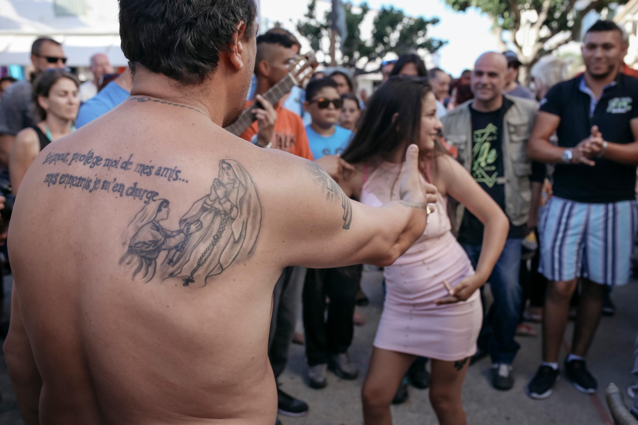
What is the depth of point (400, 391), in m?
3.416
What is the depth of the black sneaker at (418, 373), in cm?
365.2
